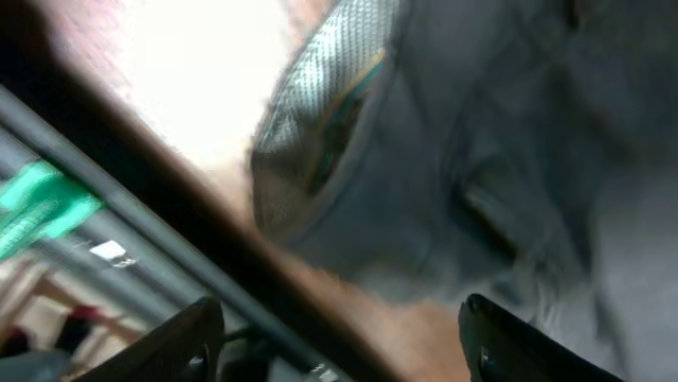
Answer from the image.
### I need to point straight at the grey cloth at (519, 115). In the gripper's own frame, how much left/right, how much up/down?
2.4 inches right, 1.8 inches up.

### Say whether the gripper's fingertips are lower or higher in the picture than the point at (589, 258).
Lower.

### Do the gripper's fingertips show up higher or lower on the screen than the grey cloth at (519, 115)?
Lower.

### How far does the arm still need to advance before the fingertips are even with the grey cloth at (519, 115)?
1.7 inches.

